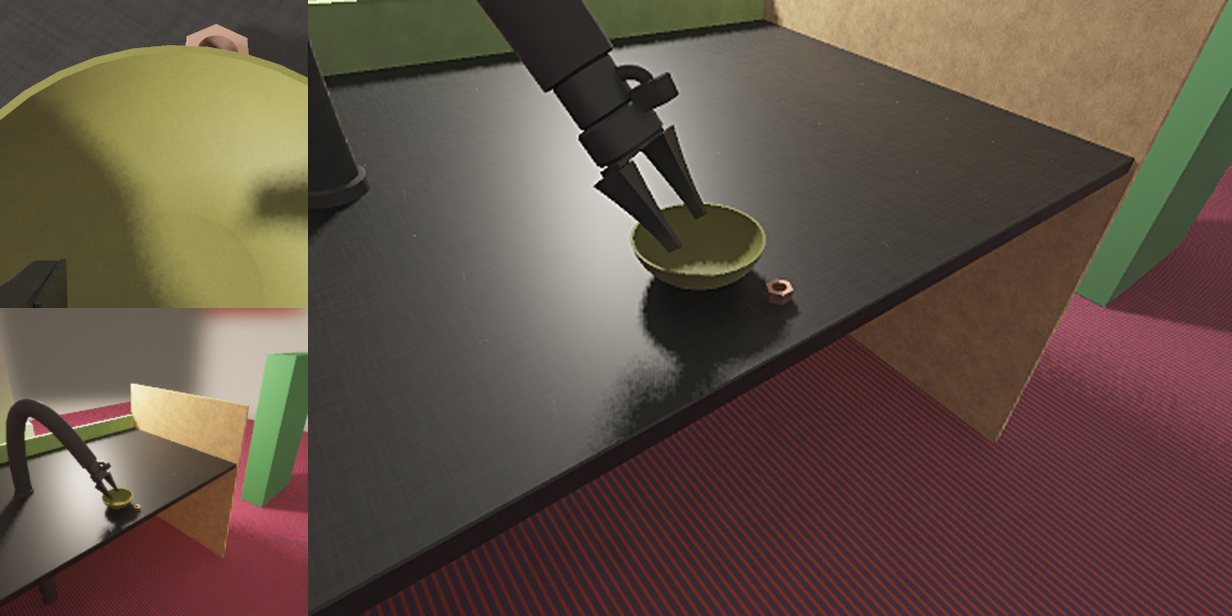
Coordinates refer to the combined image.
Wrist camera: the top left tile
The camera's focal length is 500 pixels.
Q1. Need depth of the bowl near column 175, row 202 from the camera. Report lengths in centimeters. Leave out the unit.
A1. 18.5

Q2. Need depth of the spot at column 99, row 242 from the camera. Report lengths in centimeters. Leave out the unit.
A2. 17.7

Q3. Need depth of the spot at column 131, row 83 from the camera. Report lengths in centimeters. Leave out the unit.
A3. 17.4

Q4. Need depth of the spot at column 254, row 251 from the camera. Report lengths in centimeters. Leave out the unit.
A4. 17.6

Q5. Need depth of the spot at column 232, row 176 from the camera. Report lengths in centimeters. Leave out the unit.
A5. 18.5

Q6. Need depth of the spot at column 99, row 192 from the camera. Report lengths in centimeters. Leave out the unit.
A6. 18.2

